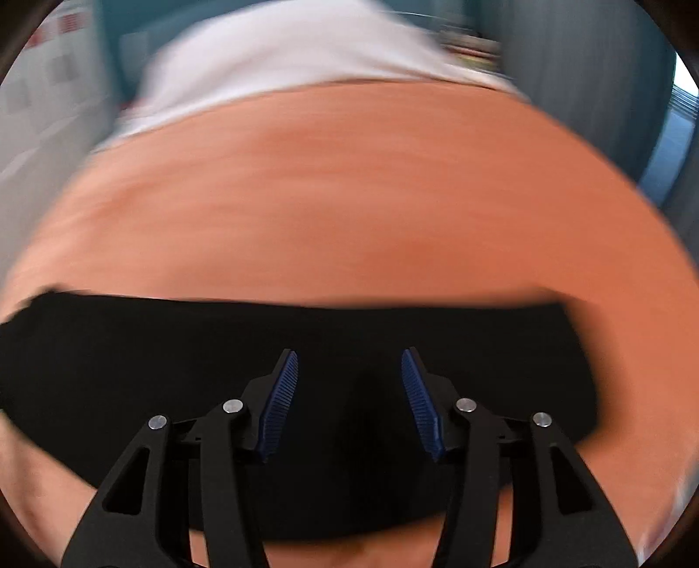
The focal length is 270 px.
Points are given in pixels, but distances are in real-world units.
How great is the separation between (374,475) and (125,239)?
1.199 ft

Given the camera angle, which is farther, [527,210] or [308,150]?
[308,150]

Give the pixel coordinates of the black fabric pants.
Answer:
(306, 350)

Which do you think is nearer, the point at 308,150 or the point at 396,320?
the point at 396,320

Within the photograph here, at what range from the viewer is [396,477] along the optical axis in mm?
114

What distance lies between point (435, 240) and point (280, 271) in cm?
13.0

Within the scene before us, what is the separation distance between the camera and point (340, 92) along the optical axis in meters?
0.521

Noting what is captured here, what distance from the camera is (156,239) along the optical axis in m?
0.244

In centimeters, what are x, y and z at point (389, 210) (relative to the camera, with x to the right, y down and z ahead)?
(4.1, -6.9, 24.3)

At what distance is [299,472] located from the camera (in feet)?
0.385

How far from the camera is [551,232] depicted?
0.728 ft

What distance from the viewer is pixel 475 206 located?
24.5cm

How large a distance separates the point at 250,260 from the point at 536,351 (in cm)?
23.0

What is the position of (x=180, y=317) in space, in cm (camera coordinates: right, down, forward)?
(-12.4, 2.4, 17.4)

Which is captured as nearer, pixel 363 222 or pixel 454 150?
pixel 363 222

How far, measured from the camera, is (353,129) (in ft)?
1.198

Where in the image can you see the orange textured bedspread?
(350, 197)

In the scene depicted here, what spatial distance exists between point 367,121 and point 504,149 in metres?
0.232

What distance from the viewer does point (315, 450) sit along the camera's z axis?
125mm
